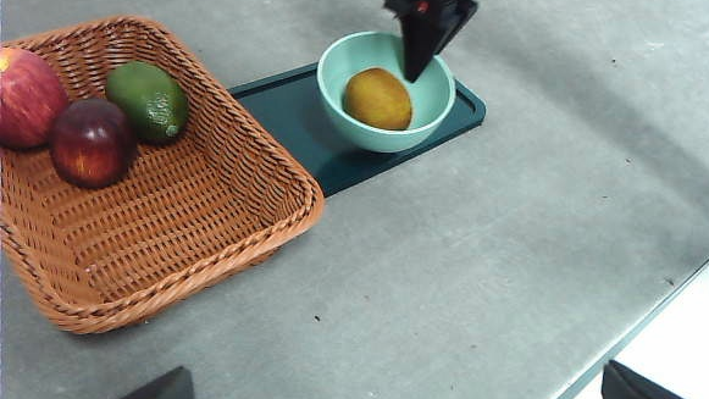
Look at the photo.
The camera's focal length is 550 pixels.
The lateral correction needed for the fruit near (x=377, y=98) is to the left.
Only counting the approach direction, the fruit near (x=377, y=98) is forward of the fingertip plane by 420 mm.
